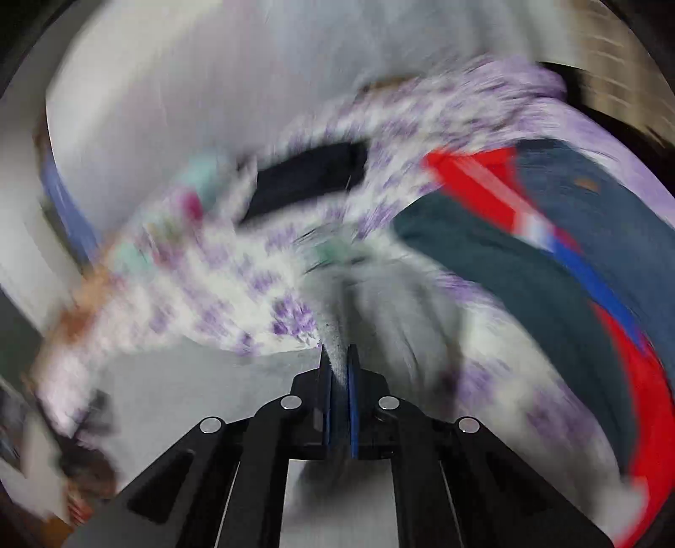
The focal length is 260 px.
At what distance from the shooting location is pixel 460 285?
202mm

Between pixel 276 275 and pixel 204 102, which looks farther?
pixel 204 102

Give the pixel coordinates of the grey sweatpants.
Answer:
[405, 312]

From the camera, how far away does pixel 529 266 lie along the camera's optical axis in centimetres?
17.1

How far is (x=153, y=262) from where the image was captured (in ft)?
1.792

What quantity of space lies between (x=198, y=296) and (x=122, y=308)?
1.240ft

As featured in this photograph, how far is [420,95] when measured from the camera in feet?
1.637

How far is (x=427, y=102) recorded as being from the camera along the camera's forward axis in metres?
0.481

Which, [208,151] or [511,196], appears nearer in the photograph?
[511,196]

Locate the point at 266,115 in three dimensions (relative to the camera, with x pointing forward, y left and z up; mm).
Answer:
(658, 227, 536)

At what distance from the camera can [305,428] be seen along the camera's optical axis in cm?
7.1

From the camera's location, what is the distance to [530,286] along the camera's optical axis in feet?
0.530

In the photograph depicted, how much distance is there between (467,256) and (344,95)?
624 millimetres

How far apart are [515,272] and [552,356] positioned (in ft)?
0.252

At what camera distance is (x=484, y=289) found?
0.186 meters

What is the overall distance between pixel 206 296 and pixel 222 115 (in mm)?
666

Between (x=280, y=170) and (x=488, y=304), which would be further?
(x=280, y=170)

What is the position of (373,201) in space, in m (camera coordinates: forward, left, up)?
(0.365, -0.050, 0.125)
